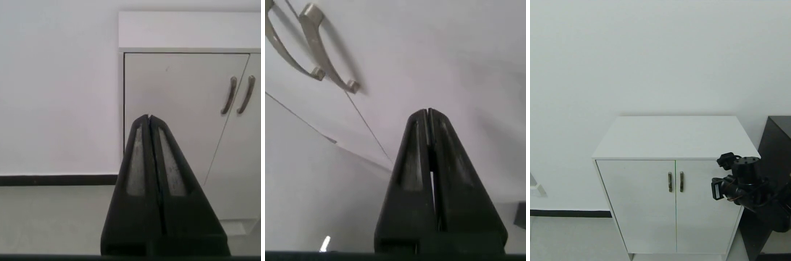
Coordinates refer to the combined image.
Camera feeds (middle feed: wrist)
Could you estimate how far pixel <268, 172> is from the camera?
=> 99.3 centimeters
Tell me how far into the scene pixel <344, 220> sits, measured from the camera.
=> 92.2 centimeters
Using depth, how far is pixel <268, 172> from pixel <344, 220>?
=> 37.0 centimeters
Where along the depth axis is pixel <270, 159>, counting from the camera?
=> 100.2 centimeters
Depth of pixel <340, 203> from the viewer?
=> 94.1 centimeters
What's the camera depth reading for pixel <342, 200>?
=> 94.4 centimeters
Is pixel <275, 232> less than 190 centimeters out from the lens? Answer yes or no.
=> yes
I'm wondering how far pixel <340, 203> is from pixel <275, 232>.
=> 26.3 centimeters
